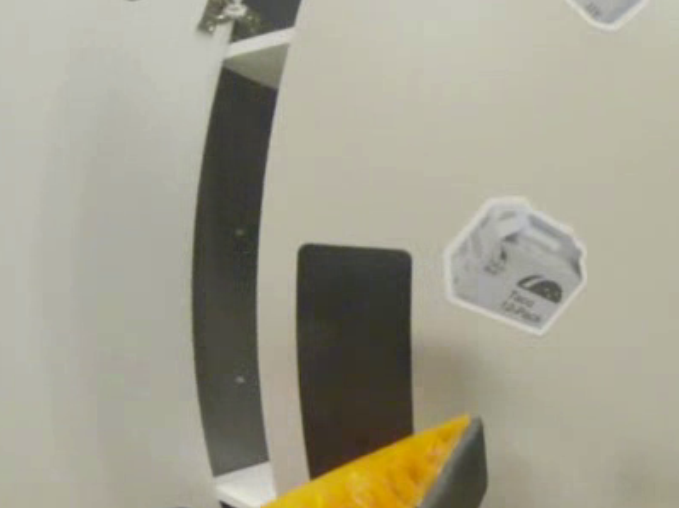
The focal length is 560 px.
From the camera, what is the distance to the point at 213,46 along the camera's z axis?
454 millimetres

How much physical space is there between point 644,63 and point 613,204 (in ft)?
0.253

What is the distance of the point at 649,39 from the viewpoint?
20.0cm

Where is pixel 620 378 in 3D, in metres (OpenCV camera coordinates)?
(0.116, 0.064, 0.207)

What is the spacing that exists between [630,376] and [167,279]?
1.211ft

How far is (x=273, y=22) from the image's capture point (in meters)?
0.497

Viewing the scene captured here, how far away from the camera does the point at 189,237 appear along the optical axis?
0.468 meters

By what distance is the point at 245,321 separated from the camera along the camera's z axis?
1.715 ft

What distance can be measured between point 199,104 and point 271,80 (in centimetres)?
8.5

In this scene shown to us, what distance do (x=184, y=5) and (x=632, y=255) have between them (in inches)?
16.55

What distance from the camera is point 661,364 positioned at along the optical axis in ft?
0.655

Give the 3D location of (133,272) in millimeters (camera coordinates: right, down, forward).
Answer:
(-175, 20, 425)

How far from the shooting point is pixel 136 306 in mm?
428

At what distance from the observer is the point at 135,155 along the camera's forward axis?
41.5 cm

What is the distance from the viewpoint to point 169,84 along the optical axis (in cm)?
42.8

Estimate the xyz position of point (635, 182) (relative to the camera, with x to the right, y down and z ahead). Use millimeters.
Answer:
(125, -35, 204)
